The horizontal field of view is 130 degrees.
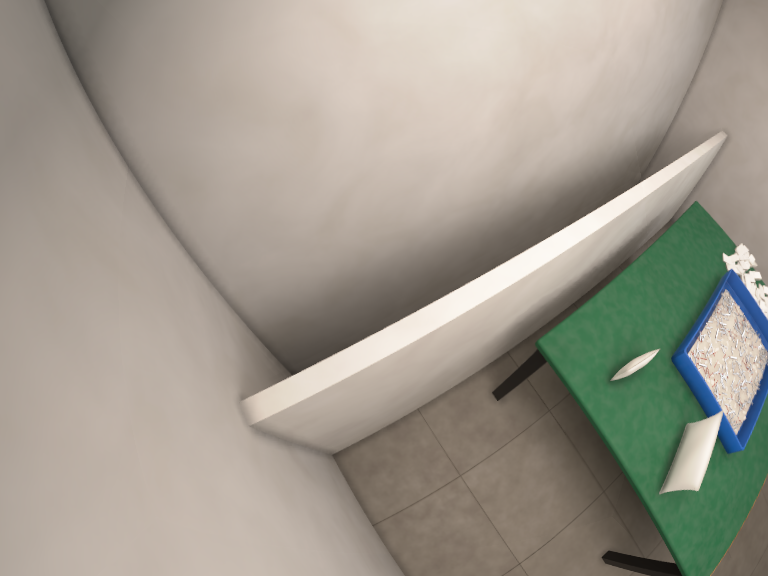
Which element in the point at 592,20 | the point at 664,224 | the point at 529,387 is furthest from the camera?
the point at 664,224

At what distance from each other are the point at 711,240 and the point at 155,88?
2458 mm

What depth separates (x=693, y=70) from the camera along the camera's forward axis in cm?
139.1

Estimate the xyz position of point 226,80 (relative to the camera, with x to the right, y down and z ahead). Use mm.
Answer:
(-311, -410, 531)

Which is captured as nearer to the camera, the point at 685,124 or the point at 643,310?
the point at 643,310

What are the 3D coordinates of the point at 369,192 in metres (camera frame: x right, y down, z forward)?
(-0.044, -0.292, 1.007)

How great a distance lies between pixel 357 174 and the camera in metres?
0.92

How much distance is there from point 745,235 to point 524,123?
2.52m

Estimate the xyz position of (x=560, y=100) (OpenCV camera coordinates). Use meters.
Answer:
(0.704, -0.748, 1.077)

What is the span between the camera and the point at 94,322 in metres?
0.28

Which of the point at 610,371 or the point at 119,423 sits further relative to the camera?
the point at 610,371

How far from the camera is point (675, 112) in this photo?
177.7 centimetres

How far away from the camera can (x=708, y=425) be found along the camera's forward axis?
0.69m

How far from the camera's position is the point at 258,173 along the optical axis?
751 mm

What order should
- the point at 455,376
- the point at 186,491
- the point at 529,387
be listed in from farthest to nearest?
the point at 529,387 > the point at 455,376 > the point at 186,491

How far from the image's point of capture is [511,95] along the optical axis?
948mm

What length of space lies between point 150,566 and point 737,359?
1.95 meters

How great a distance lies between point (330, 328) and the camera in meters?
1.56

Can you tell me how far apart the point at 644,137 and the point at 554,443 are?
2.21m

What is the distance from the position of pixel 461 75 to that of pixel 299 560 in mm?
1186

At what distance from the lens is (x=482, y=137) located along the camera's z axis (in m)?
1.05

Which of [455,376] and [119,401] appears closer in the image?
[119,401]

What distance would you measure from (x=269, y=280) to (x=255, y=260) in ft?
0.40
